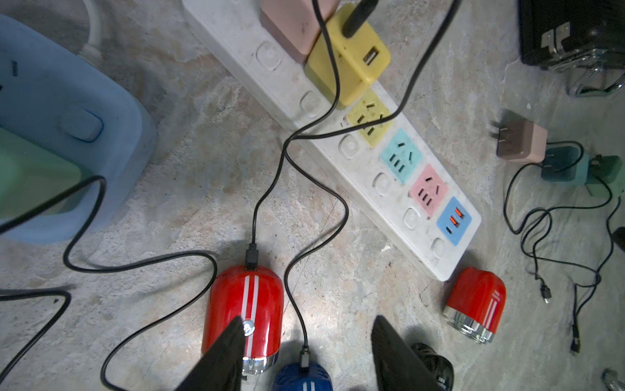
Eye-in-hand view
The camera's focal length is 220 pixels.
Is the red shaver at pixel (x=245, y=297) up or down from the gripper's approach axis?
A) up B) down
B) down
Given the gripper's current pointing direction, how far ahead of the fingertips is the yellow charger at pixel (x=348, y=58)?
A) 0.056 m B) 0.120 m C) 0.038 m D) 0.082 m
D) 0.082 m
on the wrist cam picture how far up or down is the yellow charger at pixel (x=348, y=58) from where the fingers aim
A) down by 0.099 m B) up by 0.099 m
B) up by 0.099 m
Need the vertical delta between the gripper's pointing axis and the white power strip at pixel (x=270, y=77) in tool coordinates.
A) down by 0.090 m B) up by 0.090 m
B) up by 0.090 m
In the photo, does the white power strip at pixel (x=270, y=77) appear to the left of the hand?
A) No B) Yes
B) Yes
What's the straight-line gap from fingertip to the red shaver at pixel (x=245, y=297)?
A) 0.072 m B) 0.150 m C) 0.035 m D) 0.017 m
A) 0.072 m
